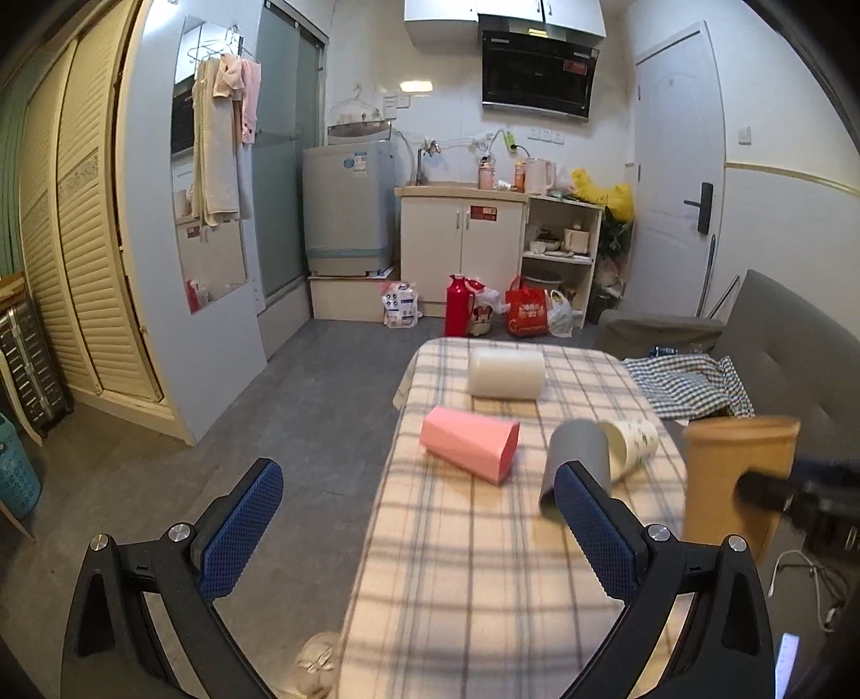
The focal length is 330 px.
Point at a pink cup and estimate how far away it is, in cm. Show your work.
Pixel: (471, 444)
Edges: (463, 469), (474, 413)
Apparent size = √((474 - 463)² + (469 - 413)²) = 57 px
Actual size ≈ 5.9 cm
Distance = focal length × actual size / apparent size = 330 × 5.9 / 57 = 34.2 cm
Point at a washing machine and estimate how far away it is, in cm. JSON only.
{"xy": [350, 210], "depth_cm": 166.1}
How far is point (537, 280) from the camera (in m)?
1.848
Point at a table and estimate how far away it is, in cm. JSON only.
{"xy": [473, 565], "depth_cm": 25.0}
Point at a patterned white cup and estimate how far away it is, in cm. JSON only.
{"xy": [635, 444], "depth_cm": 29.5}
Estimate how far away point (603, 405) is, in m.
0.446
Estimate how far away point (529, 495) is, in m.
0.315
